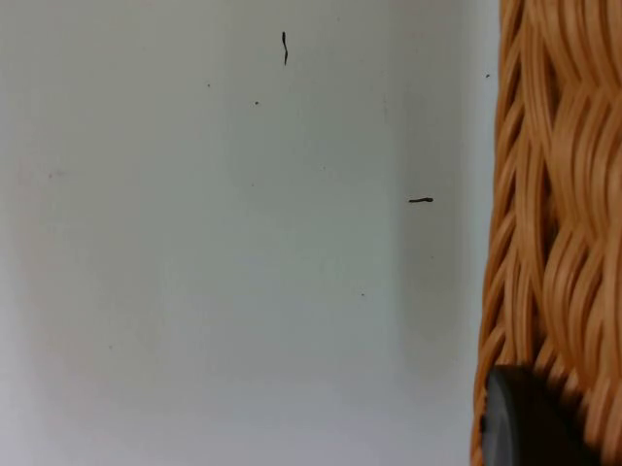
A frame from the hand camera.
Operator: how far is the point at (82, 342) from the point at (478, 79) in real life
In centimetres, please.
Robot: 22 centimetres
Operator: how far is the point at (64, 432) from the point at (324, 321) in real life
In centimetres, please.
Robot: 12 centimetres
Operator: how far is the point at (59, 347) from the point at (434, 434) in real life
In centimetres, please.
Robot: 20 centimetres
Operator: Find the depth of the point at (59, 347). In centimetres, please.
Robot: 25 centimetres
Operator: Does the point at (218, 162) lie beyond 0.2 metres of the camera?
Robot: yes
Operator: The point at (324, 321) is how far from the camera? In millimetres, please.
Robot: 291 millimetres
